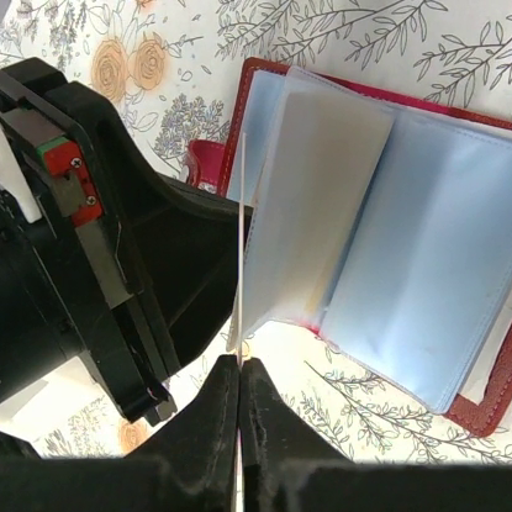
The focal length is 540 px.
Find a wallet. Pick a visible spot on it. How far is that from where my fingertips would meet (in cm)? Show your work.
Where the fingertips would meet: pixel (241, 368), depth ≈ 14.9 cm
Wallet: pixel (371, 289), depth ≈ 20.7 cm
Ahead = object depth - fingertip depth = 20.7 - 14.9 = 5.8 cm
Right of the fingertips ≈ 5.0 cm
Down from the fingertips ≈ -2.3 cm
Distance = √(ahead² + right² + down²) = √(5.8² + 5.0² + (-2.3)²) = 8.0 cm
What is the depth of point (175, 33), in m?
0.28
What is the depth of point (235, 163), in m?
0.25
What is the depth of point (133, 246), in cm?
14.9
